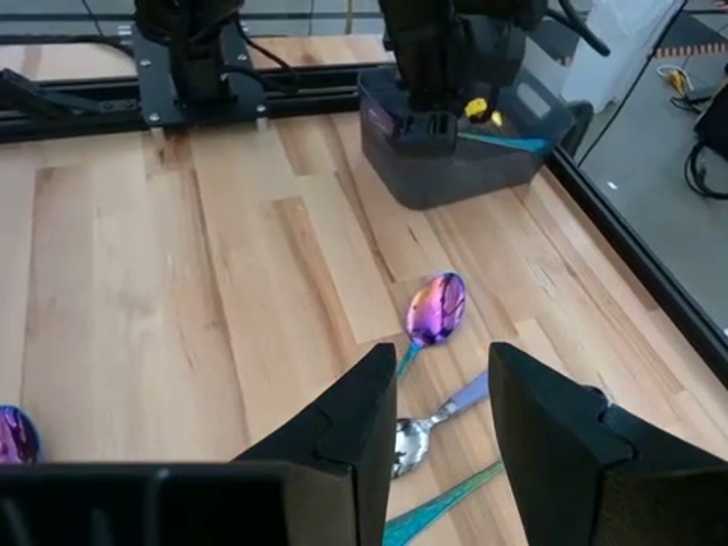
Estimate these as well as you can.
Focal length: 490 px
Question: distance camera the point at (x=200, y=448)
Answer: roughly 33.5 cm

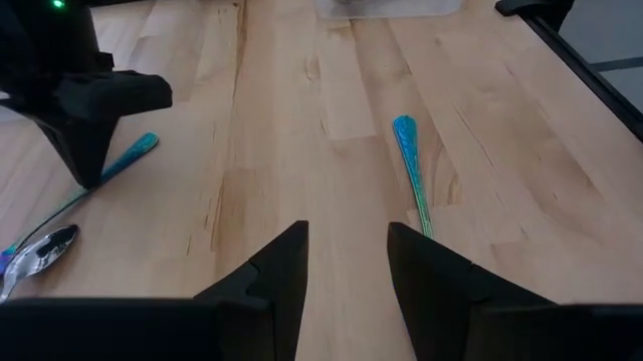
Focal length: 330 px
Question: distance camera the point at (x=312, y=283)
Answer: roughly 21.2 cm

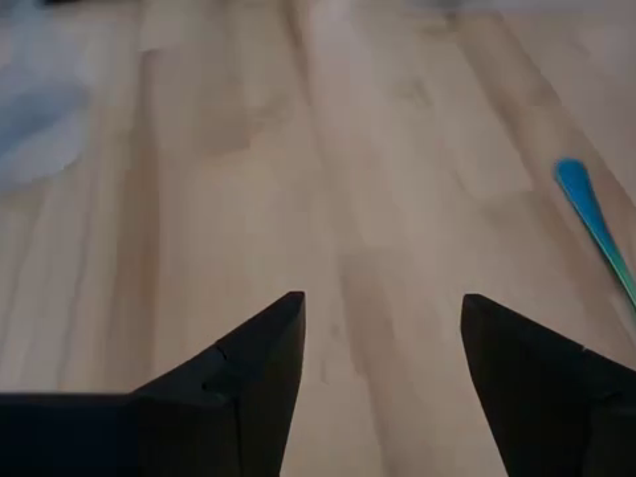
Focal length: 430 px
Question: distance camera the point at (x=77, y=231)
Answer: roughly 29.8 cm

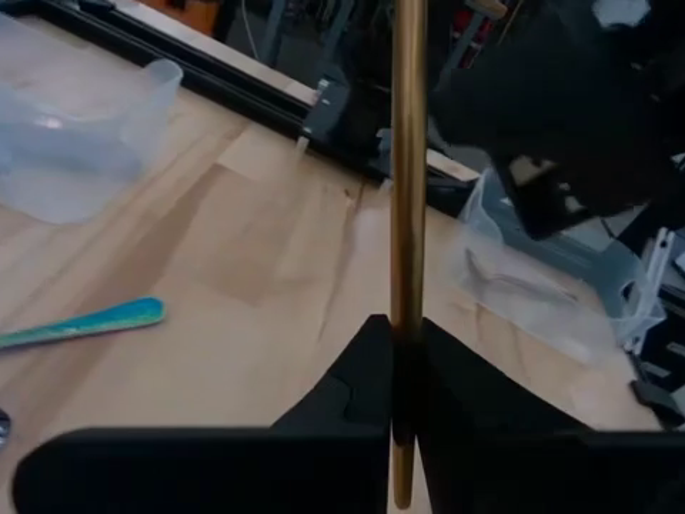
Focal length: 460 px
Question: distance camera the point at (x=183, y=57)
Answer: roughly 55.6 cm

